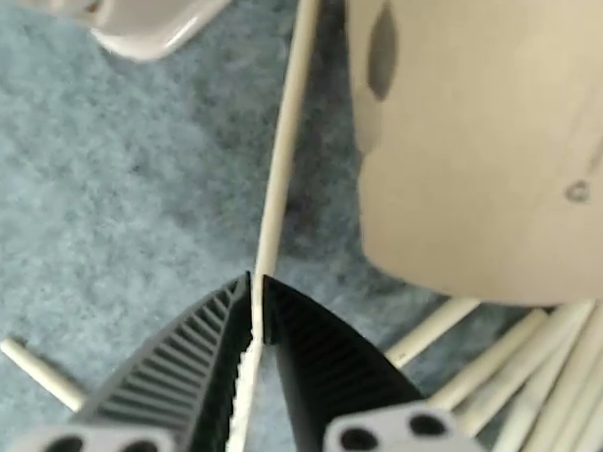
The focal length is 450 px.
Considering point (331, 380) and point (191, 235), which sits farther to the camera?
point (191, 235)

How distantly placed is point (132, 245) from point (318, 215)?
0.206ft

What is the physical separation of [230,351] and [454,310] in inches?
2.60

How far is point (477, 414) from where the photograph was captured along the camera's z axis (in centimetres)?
13.4

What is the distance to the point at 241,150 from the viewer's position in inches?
5.39

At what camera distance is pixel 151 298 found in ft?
0.502

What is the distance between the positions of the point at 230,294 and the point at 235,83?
62 millimetres

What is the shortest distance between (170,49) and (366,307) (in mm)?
99

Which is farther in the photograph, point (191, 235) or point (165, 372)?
point (191, 235)

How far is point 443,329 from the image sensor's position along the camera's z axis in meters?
0.132

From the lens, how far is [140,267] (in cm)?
15.0

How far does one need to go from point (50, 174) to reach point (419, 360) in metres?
0.131

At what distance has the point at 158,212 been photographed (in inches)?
5.67

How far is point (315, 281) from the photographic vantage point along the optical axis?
14.4 cm

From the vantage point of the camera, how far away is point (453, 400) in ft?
0.441

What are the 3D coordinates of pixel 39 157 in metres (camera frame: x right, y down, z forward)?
(-0.083, -0.022, 0.141)

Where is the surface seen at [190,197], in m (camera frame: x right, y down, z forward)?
(-0.036, -0.009, 0.142)

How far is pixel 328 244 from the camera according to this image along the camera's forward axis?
14.0cm

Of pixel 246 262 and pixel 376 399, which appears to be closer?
pixel 376 399

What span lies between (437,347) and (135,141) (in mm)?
113

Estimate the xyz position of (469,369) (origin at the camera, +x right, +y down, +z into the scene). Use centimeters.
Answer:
(5.0, 4.3, 13.5)
